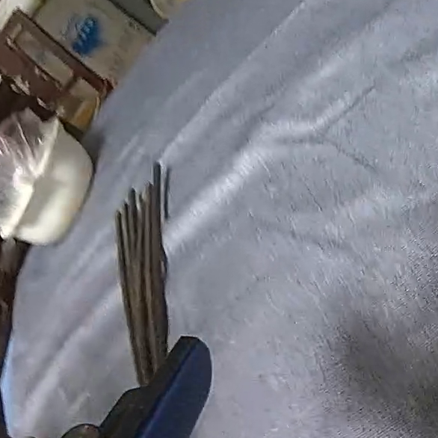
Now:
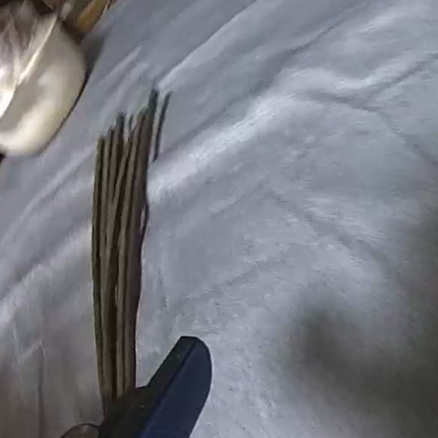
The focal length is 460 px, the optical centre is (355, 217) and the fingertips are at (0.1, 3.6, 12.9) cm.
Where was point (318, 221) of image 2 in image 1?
[298, 234]
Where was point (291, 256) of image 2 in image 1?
[281, 264]
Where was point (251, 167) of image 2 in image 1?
[242, 206]
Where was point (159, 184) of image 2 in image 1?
[173, 238]
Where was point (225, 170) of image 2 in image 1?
[223, 213]
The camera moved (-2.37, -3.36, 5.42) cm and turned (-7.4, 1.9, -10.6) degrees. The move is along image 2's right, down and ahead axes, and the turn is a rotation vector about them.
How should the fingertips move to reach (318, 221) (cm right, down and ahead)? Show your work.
Same point in image 1: (298, 234)
Lens distortion: small
Corrected for the turn = (298, 234) rotated by (7.4, -1.9, 10.6) degrees = (286, 162)
Disparity in y = 162 − 221 = -59 px
Pixels from centre = 162 − 217 = -55 px
Depth = (focal length × move down − pixels from centre × move ahead) ÷ disparity = (460 × (-3.36) − (-55) × 5.42) ÷ (-59) = (-1545.6 − (-298.1)) ÷ (-59) = -1247.5 ÷ (-59) = 21.1 cm
Right of the camera = (x − centre x) × depth ÷ focal length = (318 − 355) × 21.1 ÷ 460 = -1.7 cm
Down from the camera = (y − centre y) × depth ÷ focal length = (221 − 217) × 21.1 ÷ 460 = 0.2 cm
Offset = (right, down, depth) − fingertips = (-1.7, 0.2, 21.1) − (0.1, 3.6, 12.9) = (-1.8, -3.4, 8.2) cm
Between the fingers? no
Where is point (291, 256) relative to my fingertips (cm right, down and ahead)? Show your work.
Same point in image 1: (281, 264)
Lens distortion: small
Corrected for the turn = (281, 264) rotated by (7.4, -1.9, 10.6) degrees = (264, 189)
Disparity in y = 189 − 256 = -67 px
Pixels from centre = 189 − 217 = -28 px
Depth = (focal length × move down − pixels from centre × move ahead) ÷ disparity = (460 × (-3.36) − (-28) × 5.42) ÷ (-67) = (-1545.6 − (-151.76)) ÷ (-67) = -1393.84 ÷ (-67) = 20.8 cm
Right of the camera = (x − centre x) × depth ÷ focal length = (291 − 355) × 20.8 ÷ 460 = -2.9 cm
Down from the camera = (y − centre y) × depth ÷ focal length = (256 − 217) × 20.8 ÷ 460 = 1.8 cm
Offset = (right, down, depth) − fingertips = (-2.9, 1.8, 20.8) − (0.1, 3.6, 12.9) = (-3.0, -1.8, 7.9) cm
Between the fingers? no
